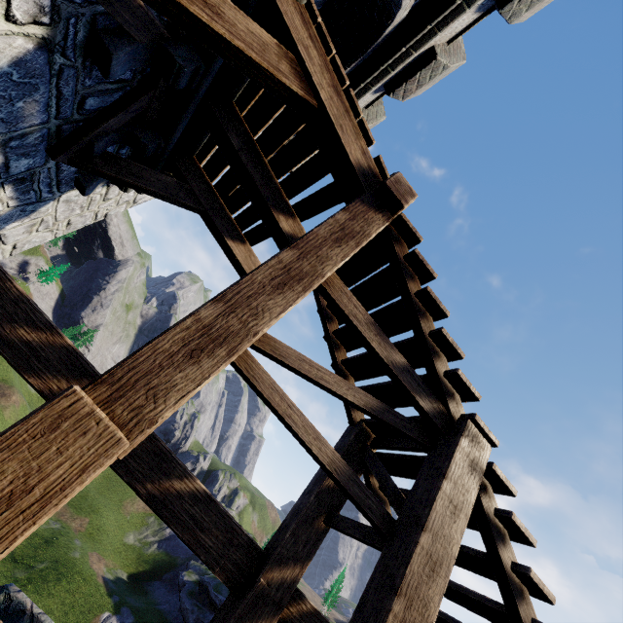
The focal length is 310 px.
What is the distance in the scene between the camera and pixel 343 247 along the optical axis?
8.25 feet

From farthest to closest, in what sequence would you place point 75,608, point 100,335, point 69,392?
point 100,335 > point 75,608 > point 69,392

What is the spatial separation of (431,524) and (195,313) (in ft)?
6.80

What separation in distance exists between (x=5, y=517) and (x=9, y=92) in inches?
127

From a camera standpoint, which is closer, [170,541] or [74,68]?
[74,68]

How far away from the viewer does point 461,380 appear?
8.70ft

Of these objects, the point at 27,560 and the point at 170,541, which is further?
the point at 170,541

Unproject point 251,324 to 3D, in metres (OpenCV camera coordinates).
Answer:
(-0.37, 0.08, 1.92)

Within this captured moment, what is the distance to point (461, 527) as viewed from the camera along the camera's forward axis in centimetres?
222

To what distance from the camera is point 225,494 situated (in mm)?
71250

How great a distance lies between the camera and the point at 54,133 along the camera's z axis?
3365 millimetres

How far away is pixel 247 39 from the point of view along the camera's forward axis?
2.31m

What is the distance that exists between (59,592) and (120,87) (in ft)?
164

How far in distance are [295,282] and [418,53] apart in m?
7.40

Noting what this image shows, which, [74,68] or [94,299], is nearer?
[74,68]

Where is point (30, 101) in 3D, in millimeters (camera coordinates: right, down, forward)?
(-2506, -1872, 2779)

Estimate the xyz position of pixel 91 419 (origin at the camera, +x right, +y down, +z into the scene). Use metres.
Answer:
(-0.98, 0.48, 1.38)

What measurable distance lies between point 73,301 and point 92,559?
5384 centimetres

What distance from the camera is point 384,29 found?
5.72 m

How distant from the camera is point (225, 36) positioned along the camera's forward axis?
7.22 feet

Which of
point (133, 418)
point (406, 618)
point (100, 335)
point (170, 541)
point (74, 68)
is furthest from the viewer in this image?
point (100, 335)

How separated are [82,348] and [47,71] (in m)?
79.9

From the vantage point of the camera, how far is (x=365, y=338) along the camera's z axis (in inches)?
99.1
